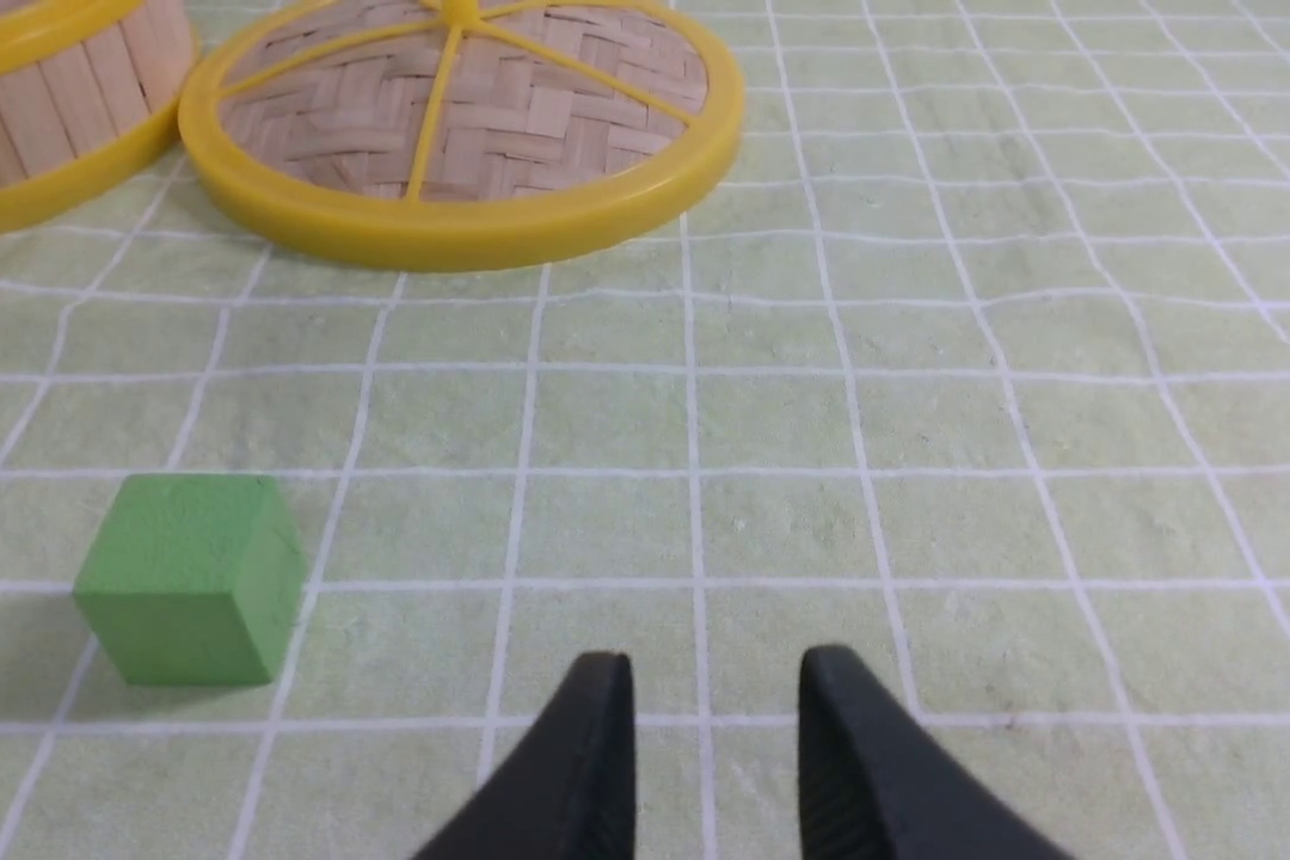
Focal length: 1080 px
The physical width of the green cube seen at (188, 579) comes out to 0.05 m.
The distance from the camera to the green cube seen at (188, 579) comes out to 0.23 m.
